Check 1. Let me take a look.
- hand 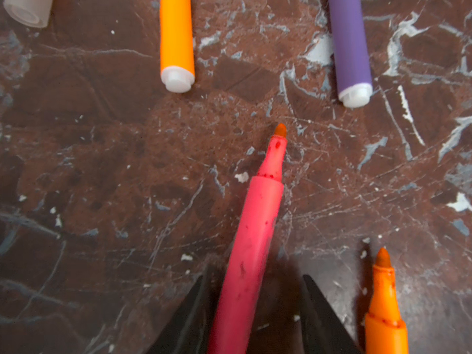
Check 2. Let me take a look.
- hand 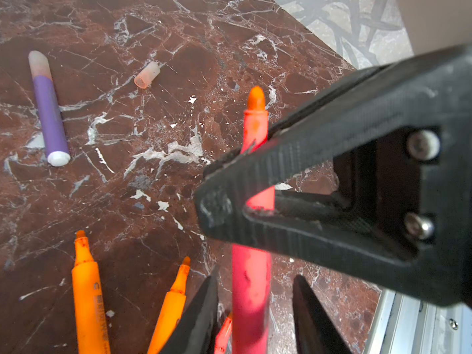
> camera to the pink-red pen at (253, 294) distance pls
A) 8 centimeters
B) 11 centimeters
A)
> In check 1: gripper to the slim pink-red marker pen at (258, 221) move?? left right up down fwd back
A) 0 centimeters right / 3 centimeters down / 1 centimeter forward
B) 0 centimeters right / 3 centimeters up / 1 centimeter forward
B)
